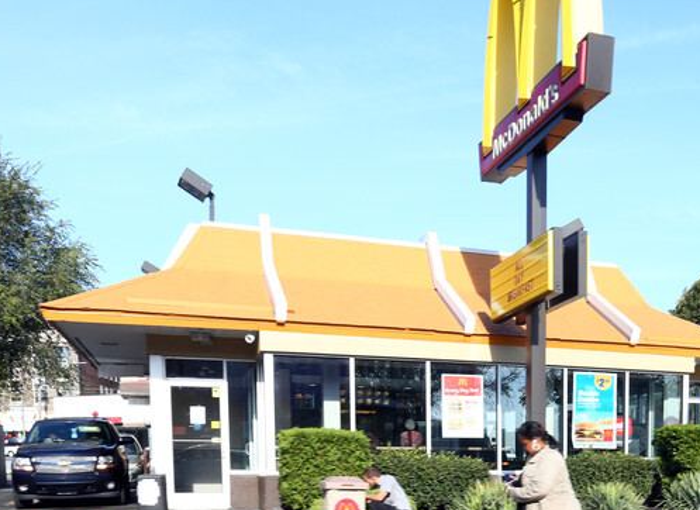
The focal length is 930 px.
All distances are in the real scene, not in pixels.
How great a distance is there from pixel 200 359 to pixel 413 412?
12.8 ft

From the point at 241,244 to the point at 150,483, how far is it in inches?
236

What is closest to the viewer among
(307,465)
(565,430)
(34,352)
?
(307,465)

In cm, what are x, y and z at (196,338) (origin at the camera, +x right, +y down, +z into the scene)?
(-266, 145, 1600)

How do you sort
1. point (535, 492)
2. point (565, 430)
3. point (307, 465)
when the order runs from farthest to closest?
point (565, 430), point (307, 465), point (535, 492)

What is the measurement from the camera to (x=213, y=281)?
16.5 m

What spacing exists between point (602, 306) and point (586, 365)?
189cm

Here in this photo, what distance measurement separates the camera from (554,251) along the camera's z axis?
45.0ft

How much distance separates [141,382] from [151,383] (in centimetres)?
1660

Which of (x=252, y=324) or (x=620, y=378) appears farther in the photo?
(x=620, y=378)

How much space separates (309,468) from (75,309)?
177 inches

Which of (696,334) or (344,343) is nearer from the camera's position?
(344,343)

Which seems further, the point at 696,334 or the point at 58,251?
the point at 58,251

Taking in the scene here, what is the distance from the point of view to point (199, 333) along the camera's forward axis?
16.0 m

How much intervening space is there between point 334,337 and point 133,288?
3.54m

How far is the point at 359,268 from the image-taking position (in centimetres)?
1838

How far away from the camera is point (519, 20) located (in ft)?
50.7

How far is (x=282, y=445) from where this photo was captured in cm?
1462

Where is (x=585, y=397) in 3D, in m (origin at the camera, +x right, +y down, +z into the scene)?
(4.47, 2.72, 18.00)

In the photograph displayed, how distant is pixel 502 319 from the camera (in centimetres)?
1645

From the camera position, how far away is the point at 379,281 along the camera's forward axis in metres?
18.3

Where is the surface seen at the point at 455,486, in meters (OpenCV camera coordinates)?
(1.62, 3.56, 14.51)

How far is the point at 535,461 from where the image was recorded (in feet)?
25.6
